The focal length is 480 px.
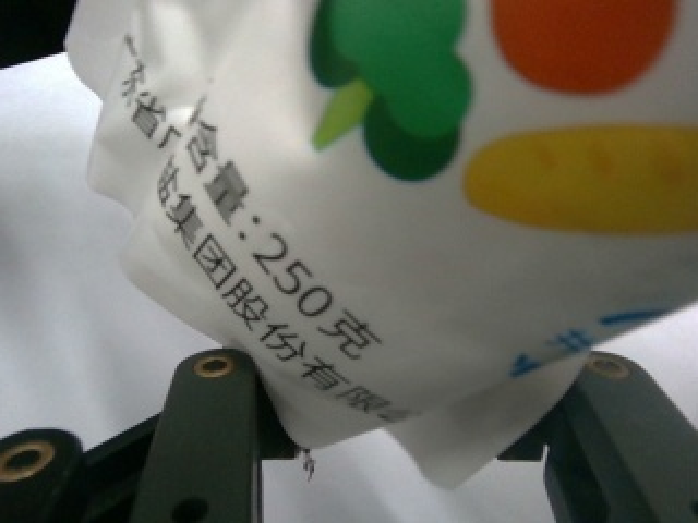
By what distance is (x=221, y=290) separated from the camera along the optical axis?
0.233 ft

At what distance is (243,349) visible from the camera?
77 millimetres

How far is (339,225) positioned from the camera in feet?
0.184

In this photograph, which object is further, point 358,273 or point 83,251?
point 83,251

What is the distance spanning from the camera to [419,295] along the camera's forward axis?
5.7cm

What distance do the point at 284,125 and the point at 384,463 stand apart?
0.348 ft

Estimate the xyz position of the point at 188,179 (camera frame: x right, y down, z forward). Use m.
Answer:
(-0.023, -0.012, 0.067)

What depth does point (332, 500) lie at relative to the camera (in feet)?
0.411

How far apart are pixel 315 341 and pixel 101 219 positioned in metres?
0.182

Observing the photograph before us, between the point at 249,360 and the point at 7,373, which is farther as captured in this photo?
the point at 7,373

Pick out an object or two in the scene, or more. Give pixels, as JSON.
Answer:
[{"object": "pouch", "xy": [446, 219]}]

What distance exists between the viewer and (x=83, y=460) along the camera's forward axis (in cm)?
6.1

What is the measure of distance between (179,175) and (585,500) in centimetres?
7.2

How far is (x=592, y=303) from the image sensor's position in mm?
50

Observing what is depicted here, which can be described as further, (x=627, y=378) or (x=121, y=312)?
(x=121, y=312)

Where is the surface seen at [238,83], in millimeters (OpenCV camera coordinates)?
(-14, -22, 59)

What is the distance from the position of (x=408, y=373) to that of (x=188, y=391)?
0.032 meters

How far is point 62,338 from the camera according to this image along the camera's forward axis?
0.165m
